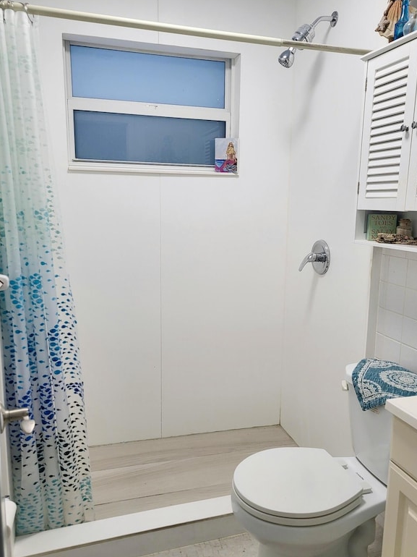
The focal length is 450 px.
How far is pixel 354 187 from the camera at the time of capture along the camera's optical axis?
195cm

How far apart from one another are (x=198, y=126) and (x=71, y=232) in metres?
0.91

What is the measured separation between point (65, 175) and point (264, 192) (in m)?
1.07

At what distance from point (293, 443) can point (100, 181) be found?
5.89 feet

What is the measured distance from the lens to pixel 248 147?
2458mm

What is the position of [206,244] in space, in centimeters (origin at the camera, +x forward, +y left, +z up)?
(249, 1, 19)

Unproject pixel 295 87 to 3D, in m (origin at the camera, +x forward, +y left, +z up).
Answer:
(2.44, -0.47, 1.04)

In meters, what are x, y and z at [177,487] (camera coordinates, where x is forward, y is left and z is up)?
(2.14, 0.15, -1.01)

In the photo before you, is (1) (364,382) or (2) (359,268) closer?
(1) (364,382)

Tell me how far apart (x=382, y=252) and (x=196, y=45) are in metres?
1.44

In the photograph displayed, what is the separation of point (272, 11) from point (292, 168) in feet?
2.68

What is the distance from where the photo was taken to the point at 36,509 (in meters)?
1.71

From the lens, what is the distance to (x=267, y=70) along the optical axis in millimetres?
2426

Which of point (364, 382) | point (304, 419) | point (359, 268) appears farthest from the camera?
point (304, 419)

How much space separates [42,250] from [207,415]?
1.49 meters

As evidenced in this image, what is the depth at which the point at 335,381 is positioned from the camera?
2152 millimetres

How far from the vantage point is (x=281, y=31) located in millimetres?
2418

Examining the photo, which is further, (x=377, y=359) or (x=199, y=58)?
(x=199, y=58)

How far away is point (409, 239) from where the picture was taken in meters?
1.48

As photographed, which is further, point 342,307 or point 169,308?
point 169,308

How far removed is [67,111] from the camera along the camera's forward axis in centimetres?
229

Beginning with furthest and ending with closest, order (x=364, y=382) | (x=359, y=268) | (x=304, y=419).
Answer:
(x=304, y=419), (x=359, y=268), (x=364, y=382)

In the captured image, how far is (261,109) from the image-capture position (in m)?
2.45
